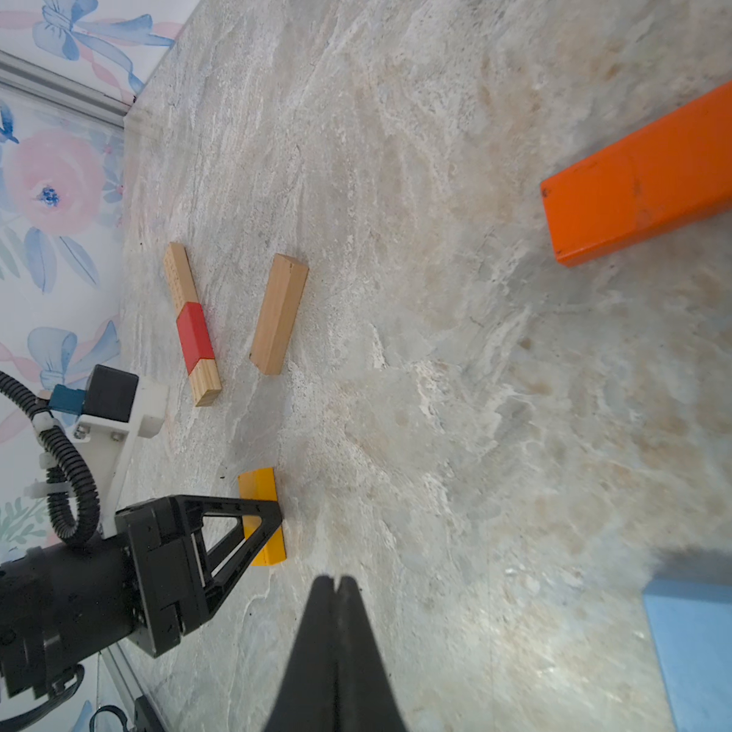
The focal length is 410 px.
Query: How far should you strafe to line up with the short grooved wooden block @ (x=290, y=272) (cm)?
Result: 3.5 centimeters to the left
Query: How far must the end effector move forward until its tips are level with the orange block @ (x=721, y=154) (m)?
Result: 0.068 meters
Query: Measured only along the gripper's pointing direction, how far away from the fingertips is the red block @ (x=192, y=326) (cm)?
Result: 29.1 centimeters
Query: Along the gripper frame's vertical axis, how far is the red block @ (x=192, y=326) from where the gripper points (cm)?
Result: 5.1 centimeters down
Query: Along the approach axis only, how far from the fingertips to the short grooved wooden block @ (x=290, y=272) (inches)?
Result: 8.1 inches
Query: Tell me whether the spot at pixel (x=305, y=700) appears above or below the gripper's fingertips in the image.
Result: below
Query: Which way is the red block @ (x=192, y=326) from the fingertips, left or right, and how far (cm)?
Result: 13.8 centimeters to the left
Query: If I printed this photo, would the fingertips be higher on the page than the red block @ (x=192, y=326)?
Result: no
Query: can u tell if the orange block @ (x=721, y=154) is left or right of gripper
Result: right
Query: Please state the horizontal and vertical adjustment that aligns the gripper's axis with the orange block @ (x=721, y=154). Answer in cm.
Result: 10.8 centimeters to the right; 8.6 centimeters up
